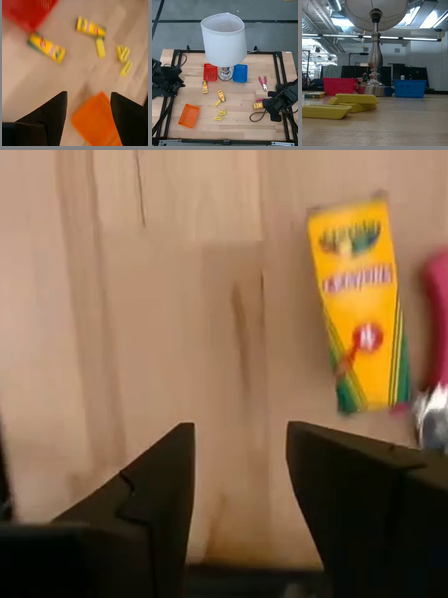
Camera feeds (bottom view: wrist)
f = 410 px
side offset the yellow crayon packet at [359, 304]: Right by 6.1 centimeters.
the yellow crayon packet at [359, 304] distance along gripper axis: 9.6 centimeters.
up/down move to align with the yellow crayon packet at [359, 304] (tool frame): Up by 1.9 centimeters.
